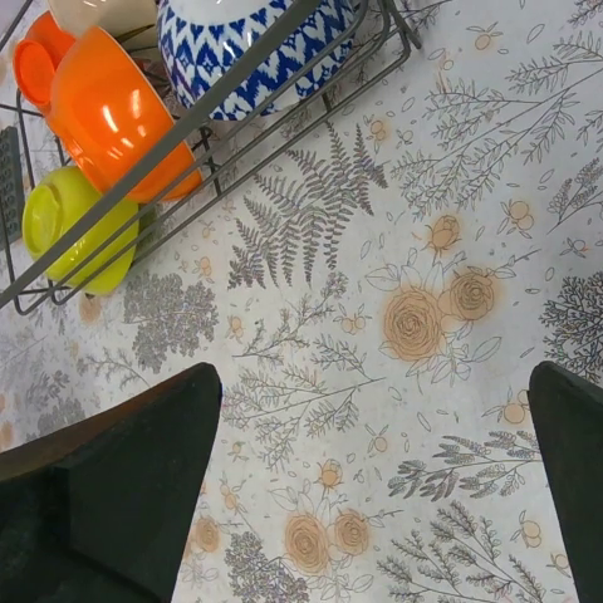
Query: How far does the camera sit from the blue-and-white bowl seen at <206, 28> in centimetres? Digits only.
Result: 27.0
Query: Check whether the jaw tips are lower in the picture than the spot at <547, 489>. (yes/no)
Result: no
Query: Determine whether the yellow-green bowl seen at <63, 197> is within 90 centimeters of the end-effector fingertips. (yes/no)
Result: yes
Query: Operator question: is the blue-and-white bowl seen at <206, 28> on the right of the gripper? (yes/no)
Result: no
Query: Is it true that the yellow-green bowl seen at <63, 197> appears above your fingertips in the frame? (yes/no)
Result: yes
